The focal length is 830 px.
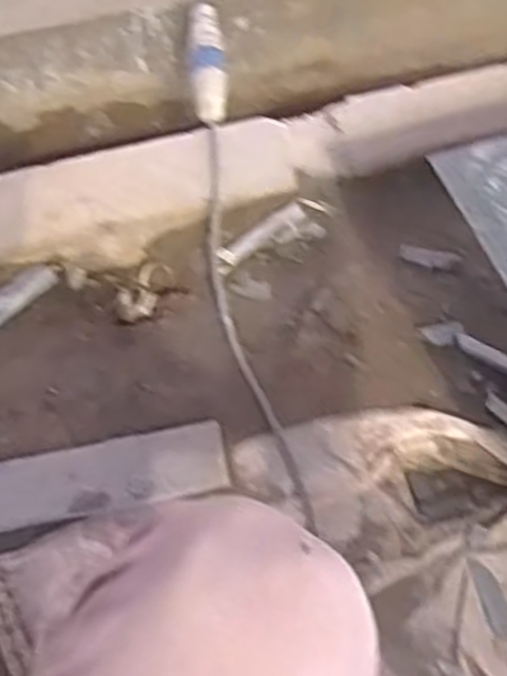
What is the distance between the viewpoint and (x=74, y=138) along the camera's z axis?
1.411 meters

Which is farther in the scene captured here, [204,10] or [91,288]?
[204,10]

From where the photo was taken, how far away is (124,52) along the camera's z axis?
1.300m

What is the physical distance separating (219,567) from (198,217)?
28.50 inches

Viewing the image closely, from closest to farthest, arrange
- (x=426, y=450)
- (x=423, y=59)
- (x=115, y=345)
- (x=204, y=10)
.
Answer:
(x=426, y=450)
(x=115, y=345)
(x=204, y=10)
(x=423, y=59)

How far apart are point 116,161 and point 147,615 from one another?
831 mm

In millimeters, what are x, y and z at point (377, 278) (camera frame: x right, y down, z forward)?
(150, -73, 993)

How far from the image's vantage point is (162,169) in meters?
1.087

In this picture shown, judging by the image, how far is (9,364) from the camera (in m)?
0.944

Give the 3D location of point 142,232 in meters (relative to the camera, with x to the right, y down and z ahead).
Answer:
(-0.141, -0.134, 1.033)

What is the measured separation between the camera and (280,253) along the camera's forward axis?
1026mm

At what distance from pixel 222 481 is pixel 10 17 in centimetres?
84.0

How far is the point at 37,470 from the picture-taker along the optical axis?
860 mm

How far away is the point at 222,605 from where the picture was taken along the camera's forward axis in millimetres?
334

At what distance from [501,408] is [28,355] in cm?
53.0

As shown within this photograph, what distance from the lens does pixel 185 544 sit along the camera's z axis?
1.167 feet

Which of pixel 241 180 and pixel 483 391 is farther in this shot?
pixel 241 180

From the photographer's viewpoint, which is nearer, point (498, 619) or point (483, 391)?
point (498, 619)

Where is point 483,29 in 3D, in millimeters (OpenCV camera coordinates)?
(411, -549, 1433)

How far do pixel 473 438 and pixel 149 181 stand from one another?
0.523m

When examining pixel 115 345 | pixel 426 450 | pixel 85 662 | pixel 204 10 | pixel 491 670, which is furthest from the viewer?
pixel 204 10

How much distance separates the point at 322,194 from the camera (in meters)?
1.050

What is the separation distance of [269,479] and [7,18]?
33.72 inches
